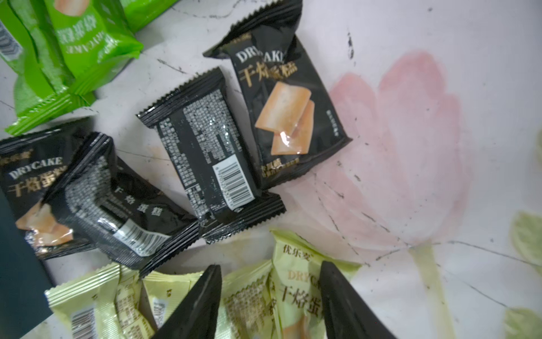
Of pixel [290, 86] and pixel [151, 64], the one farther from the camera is pixel [151, 64].
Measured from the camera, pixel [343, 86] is 108mm away.
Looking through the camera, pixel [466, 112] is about 101mm away.
